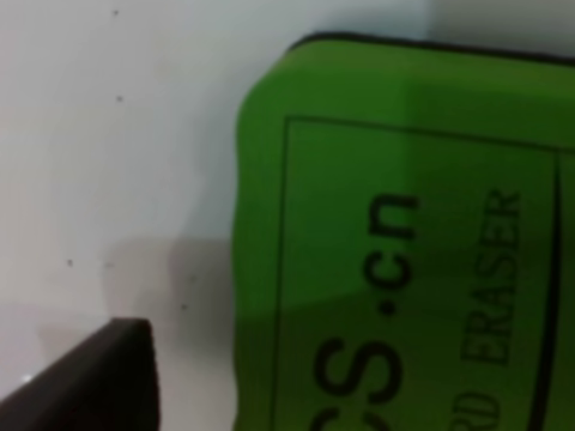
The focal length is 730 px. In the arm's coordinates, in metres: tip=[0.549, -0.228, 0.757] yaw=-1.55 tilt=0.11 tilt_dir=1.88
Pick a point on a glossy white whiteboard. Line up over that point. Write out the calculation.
Glossy white whiteboard: pixel (156, 58)
Going straight down, the gripper lands at: (401, 346)
Offset right in the image ≈ -0.043 m
Offset up in the image ≈ 0.042 m
Image right, in the arm's axes = (cos(yaw), sin(yaw)) = (cos(-1.55), sin(-1.55)) = (0.021, -1.000)
Image up, in the arm's axes = (-sin(yaw), cos(yaw)) = (1.000, 0.021)
Move = offset right × image right + offset up × image up = -0.043 × (0.021, -1.000) + 0.042 × (1.000, 0.021) = (0.041, 0.044) m
Goal = tip + move = (0.549, -0.228) + (0.041, 0.044) = (0.590, -0.184) m
Distance to move = √(0.041² + 0.044²) = 0.060 m
Lined up already (within 0.02 m)? 0.060 ≥ 0.02, so no
